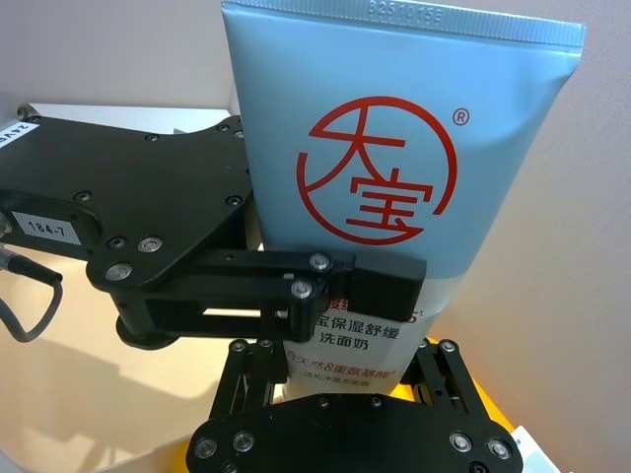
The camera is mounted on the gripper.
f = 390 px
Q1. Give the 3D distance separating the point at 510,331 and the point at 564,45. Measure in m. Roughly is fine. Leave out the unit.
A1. 0.30

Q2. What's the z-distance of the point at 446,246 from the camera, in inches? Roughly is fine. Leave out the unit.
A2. 4

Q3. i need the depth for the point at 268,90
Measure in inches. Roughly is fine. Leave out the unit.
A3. 3

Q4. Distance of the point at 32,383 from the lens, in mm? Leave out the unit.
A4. 308

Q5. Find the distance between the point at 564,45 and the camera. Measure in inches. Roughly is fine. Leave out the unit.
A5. 3

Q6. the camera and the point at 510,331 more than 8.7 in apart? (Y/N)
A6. Y

